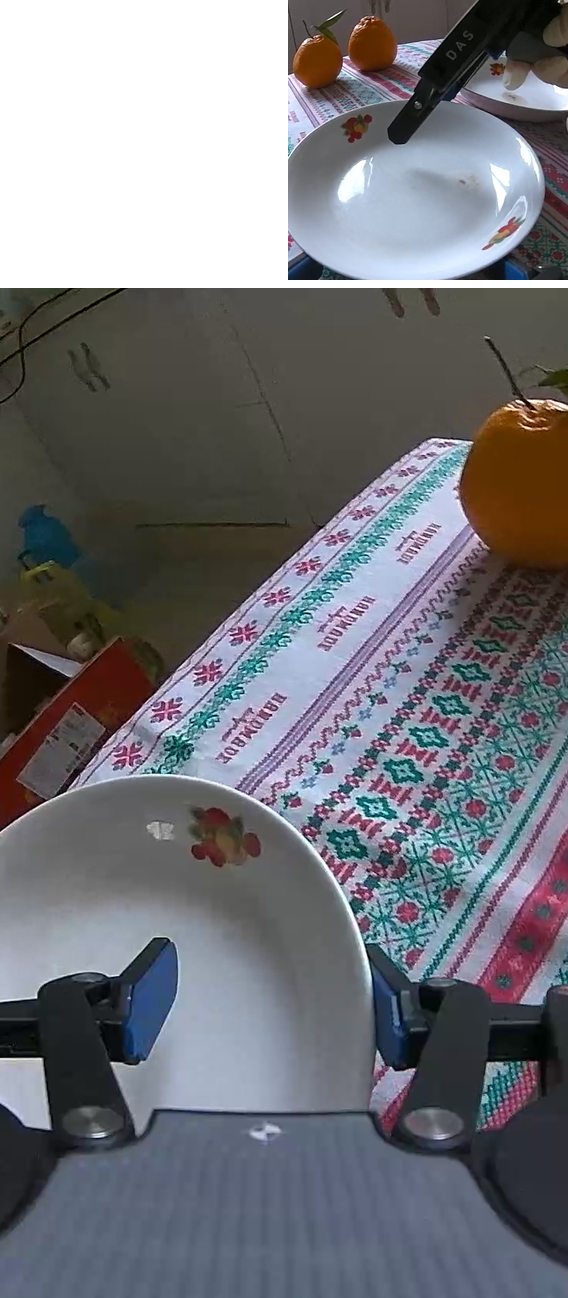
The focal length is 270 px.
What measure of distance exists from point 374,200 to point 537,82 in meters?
0.307

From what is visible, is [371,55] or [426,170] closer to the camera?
[426,170]

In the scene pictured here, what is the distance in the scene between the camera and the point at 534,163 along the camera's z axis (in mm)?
166

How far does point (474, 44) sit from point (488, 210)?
0.103m

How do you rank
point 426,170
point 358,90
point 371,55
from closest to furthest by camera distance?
point 426,170 → point 358,90 → point 371,55

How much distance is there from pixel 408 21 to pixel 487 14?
1133 mm

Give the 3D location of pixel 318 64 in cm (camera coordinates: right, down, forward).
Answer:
(-15.6, -11.5, 36.3)

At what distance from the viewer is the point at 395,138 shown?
0.607ft

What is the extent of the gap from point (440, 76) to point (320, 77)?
0.910 feet

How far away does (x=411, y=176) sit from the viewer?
19.8 cm

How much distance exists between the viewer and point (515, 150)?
188 millimetres

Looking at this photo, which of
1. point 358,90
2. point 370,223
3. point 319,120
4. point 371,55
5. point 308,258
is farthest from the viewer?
point 371,55

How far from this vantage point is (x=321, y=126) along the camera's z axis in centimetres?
21.4

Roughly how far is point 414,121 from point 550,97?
247 millimetres

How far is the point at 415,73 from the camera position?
42.5 cm

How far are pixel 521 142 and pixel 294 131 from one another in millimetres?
236

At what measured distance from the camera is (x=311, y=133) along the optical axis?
0.674ft

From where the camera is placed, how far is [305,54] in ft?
1.157

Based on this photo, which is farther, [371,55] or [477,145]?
[371,55]

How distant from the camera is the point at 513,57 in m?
0.196

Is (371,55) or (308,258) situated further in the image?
(371,55)

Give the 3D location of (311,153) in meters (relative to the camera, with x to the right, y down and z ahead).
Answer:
(-0.090, 0.008, 0.196)

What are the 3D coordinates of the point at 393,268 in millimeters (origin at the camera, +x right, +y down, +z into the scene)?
(-17, 64, 124)
